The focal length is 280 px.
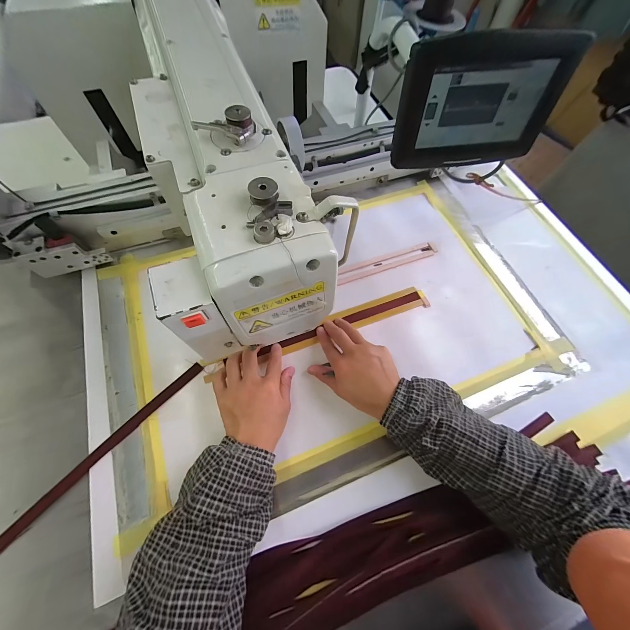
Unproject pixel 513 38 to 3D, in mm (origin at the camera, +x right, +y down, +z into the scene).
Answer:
(216, -300, 299)

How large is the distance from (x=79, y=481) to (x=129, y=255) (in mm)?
364

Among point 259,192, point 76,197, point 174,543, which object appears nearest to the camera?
point 259,192

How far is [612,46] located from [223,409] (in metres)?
1.92

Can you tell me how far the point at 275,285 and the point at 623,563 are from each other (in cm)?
38.8

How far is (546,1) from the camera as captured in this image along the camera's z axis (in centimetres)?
116.5

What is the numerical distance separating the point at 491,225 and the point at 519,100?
0.987 feet

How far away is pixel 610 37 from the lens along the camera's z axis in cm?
109.4

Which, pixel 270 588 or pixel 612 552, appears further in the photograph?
pixel 270 588

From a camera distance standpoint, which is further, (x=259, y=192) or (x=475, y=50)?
(x=475, y=50)

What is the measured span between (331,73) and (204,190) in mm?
1103

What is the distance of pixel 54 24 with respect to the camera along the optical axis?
0.47 m

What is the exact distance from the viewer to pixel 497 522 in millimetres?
333

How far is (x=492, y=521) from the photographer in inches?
13.37

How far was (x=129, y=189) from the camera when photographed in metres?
0.46

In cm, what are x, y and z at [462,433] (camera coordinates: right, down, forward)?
(18.2, 14.6, 33.9)

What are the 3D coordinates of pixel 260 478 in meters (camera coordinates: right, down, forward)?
(-0.064, 0.194, 0.326)

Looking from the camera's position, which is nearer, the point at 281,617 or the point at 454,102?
the point at 281,617

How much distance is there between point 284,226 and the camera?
0.23 metres

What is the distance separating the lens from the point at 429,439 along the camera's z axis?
0.34 metres

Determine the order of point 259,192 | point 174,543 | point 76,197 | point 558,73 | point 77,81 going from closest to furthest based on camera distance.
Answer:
point 259,192
point 174,543
point 558,73
point 76,197
point 77,81

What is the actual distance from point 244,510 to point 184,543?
65 mm

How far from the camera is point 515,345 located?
47.7 cm
